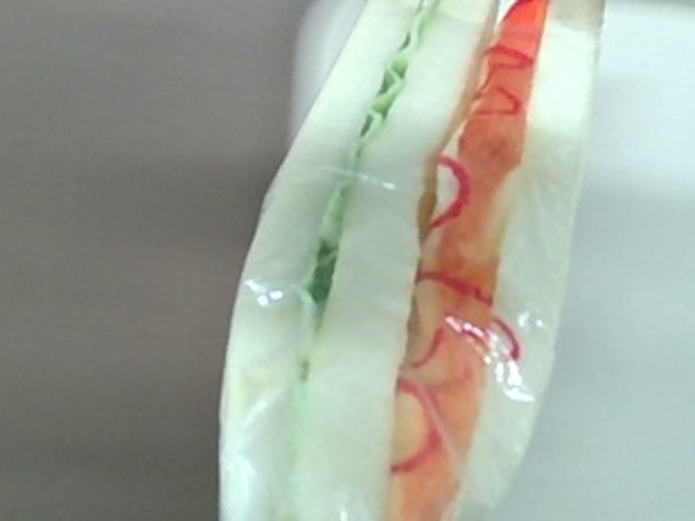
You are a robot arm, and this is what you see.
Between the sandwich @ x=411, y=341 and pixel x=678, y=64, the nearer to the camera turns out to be the sandwich @ x=411, y=341.
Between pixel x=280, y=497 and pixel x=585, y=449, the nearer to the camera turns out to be pixel x=280, y=497.
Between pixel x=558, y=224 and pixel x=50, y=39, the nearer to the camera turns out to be pixel x=558, y=224.
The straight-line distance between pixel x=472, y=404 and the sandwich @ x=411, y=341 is 11 mm.
